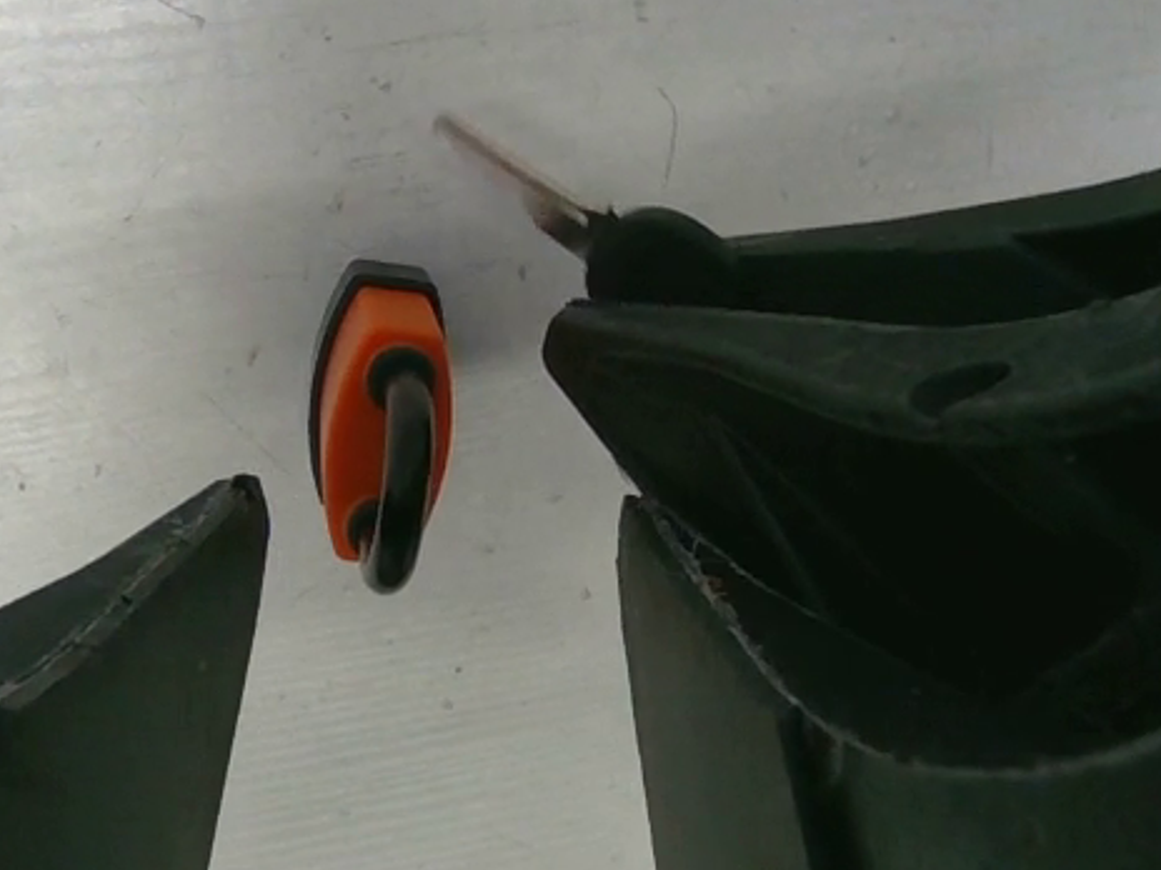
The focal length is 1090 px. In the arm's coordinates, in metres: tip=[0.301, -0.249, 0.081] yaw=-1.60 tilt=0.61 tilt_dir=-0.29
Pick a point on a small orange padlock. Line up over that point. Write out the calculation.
Small orange padlock: pixel (379, 393)
Going straight down, the gripper lands at: (433, 507)
Error right in the picture ~ -0.005 m
Error up in the picture ~ 0.011 m
Picture right, in the arm's axes = (cos(yaw), sin(yaw)) = (cos(-1.60), sin(-1.60)) = (-0.029, -1.000)
Picture up, in the arm's axes = (-sin(yaw), cos(yaw)) = (1.000, -0.029)
Move = error right * picture right + error up * picture up = -0.005 * (-0.029, -1.000) + 0.011 * (1.000, -0.029) = (0.011, 0.005) m
Target = tip + move = (0.301, -0.249) + (0.011, 0.005) = (0.312, -0.244) m
Length of the move = sqrt(0.011**2 + 0.005**2) = 0.012 m
Already lined up (within 0.02 m)? 0.012 < 0.02, so yes
